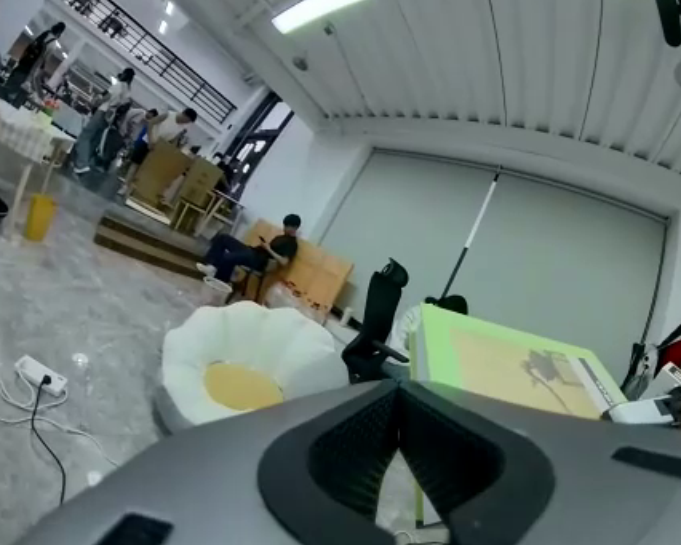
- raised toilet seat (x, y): Raised toilet seat not visible
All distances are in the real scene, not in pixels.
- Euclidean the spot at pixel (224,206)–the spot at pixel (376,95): 249 cm
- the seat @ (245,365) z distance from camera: 114 cm
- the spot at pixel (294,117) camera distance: 375 cm
